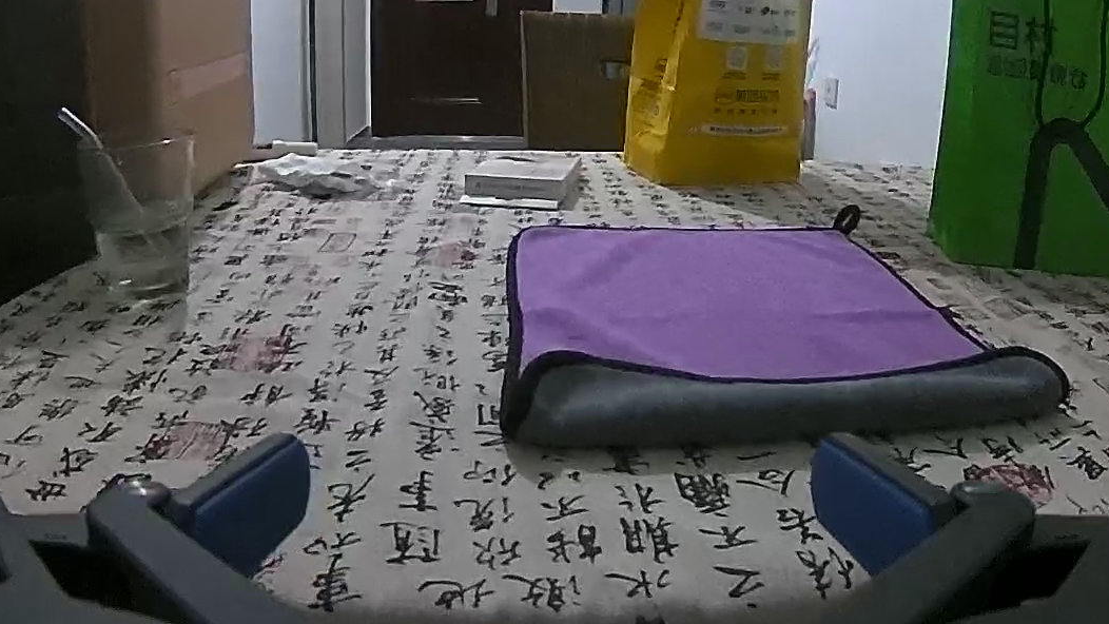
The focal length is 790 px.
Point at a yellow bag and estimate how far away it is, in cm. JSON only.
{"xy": [721, 52], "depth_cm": 77.5}
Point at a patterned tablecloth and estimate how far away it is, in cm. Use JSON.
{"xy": [378, 347], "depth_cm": 43.0}
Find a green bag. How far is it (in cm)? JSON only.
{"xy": [1037, 120], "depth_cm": 56.0}
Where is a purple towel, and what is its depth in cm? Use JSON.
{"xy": [726, 305], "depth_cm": 49.5}
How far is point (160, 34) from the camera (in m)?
0.577
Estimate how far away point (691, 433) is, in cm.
34.2
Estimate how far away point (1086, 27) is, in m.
0.530
